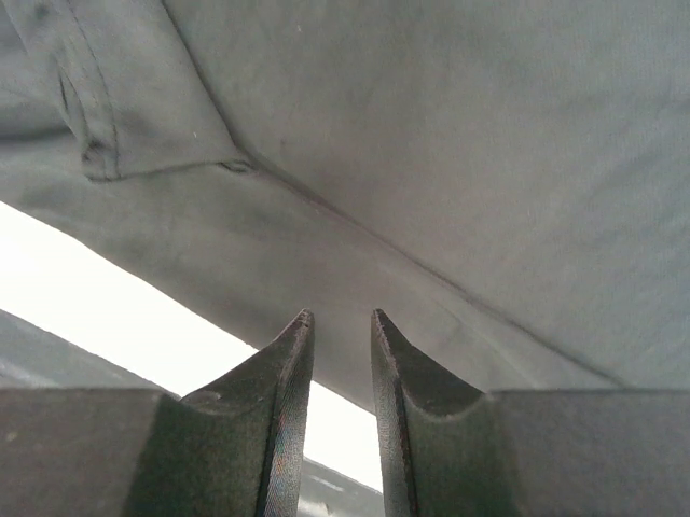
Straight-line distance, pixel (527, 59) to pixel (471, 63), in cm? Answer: I get 2.0cm.
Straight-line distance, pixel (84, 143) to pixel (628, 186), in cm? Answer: I get 24.3cm.
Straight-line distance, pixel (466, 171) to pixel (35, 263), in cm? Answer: I get 24.2cm.
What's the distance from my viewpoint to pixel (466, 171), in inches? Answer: The camera is 7.1in from pixel (466, 171).
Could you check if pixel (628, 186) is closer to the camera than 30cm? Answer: yes
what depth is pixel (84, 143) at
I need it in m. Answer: Around 0.200m.
